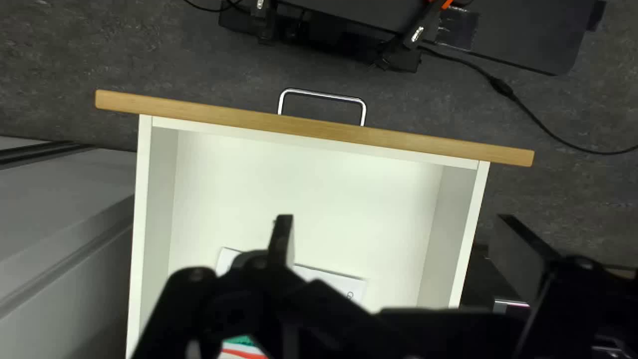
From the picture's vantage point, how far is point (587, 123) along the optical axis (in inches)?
48.77

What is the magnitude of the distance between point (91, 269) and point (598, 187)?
59.42 inches

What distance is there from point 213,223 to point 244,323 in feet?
1.361

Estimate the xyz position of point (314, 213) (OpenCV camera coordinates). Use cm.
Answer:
(-0.8, 4.6, 51.3)

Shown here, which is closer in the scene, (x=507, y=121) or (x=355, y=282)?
(x=355, y=282)

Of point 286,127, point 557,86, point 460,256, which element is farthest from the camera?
point 557,86

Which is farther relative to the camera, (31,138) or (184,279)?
(31,138)

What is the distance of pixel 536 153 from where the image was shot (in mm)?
1251

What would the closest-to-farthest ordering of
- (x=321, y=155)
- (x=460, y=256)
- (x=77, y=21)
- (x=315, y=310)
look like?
(x=315, y=310), (x=460, y=256), (x=321, y=155), (x=77, y=21)

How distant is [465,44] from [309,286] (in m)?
0.447

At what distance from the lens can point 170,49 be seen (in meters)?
1.144

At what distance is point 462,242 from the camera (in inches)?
17.14

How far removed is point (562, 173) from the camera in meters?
1.266

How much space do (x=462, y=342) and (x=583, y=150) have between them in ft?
4.802

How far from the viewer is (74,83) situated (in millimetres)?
1145

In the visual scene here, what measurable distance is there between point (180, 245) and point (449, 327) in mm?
486

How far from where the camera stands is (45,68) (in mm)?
1134

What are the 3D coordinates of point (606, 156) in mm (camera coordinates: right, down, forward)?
(985, -83, 1262)

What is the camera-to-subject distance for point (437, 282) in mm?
495

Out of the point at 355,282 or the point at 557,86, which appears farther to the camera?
the point at 557,86

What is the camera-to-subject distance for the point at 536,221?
1.290 m

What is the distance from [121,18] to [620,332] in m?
1.344

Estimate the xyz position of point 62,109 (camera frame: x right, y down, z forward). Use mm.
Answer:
(-815, -224, 1155)
